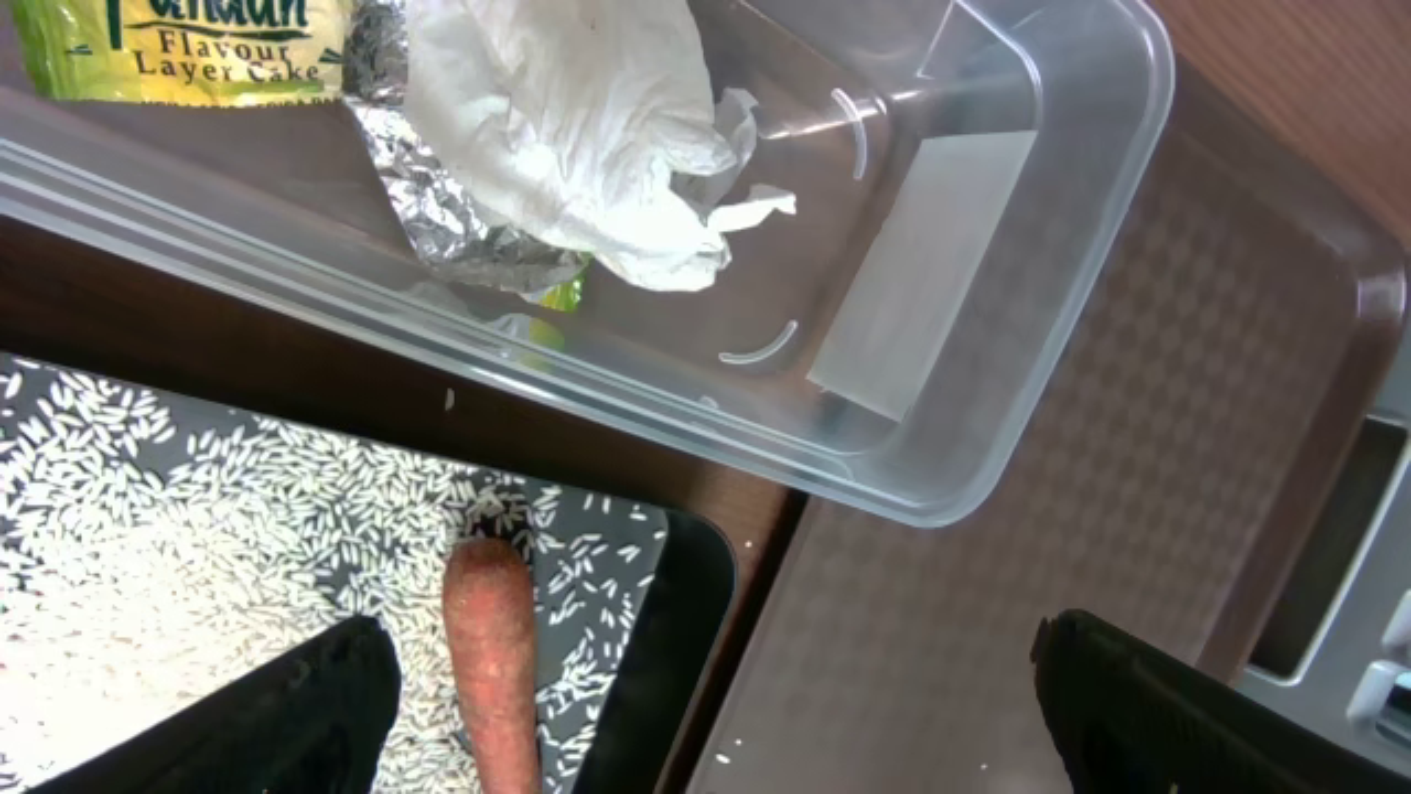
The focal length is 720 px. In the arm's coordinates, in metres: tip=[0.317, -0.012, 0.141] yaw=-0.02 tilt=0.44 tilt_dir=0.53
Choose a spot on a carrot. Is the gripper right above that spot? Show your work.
Carrot: at (488, 592)
Spot straight below the gripper: (535, 401)
Offset right in the picture ≈ -0.020 m
Offset up in the picture ≈ -0.049 m
Picture right, in the arm's axes = (cos(yaw), sin(yaw)) = (cos(-0.02), sin(-0.02)) = (1.000, -0.020)
Picture up, in the arm's axes = (-sin(yaw), cos(yaw)) = (0.020, 1.000)
Move = offset right · picture right + offset up · picture up = -0.020 · (1.000, -0.020) + (-0.049) · (0.020, 1.000) = (-0.021, -0.049) m
New position = tip + move = (0.317, -0.012) + (-0.021, -0.049) = (0.296, -0.061) m
Distance to move = √((-0.021)² + (-0.049)²) = 0.053 m
Lined up (within 0.02 m)? 0.053 ≥ 0.02, so no
